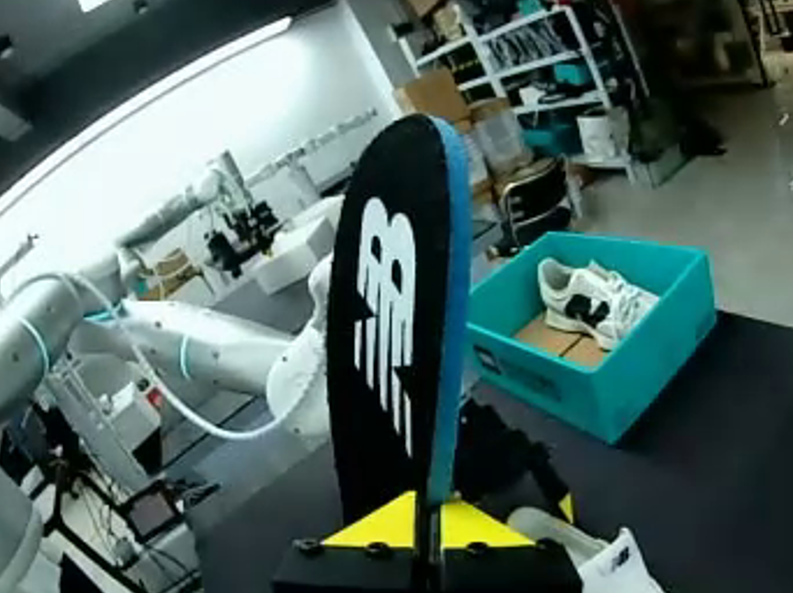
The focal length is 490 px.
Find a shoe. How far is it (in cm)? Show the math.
Location: (587, 299)
Opposite edges: (577, 330), (603, 268)
Size in the image = √((603 − 577)² + (330 − 268)²) = 67 px
Real size ≈ 11.9 cm
Distance from the camera = focal length × real size ÷ size in the image = 490 × 11.9 ÷ 67 = 87.0 cm
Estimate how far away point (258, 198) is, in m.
3.828
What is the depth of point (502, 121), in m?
2.963
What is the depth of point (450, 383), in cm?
10.3
